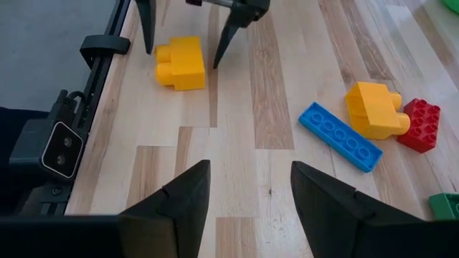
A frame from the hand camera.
### Depth reading at the blue flat brick (cm)?
27.3

### Depth reading at the red block near (419,125) (cm)?
27.8

### Depth reading at the yellow block near (373,107) (cm)?
27.2

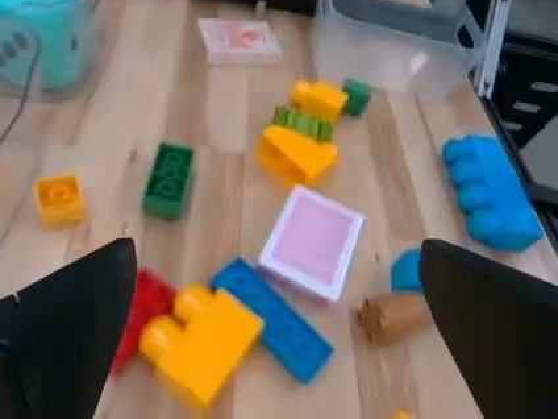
### Depth reading at the pink card (cm)?
34.7

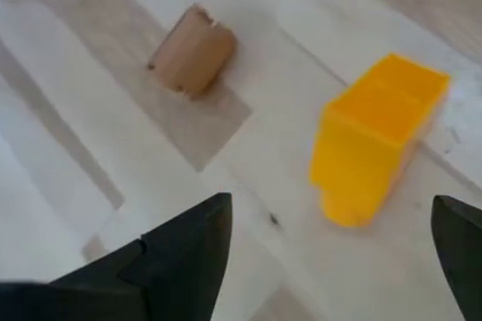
### Depth reading at the orange block (cm)?
13.6

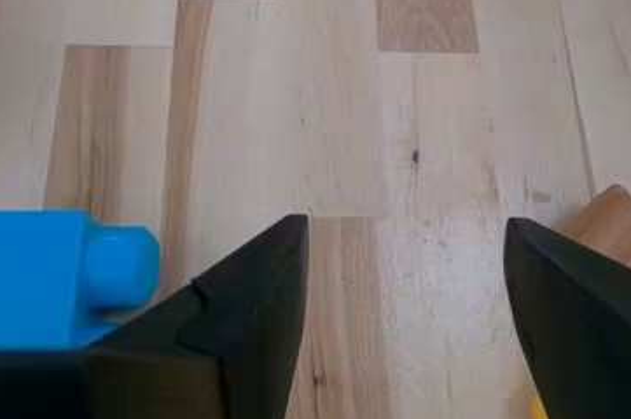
### Depth reading at the brown peg (cm)?
20.5

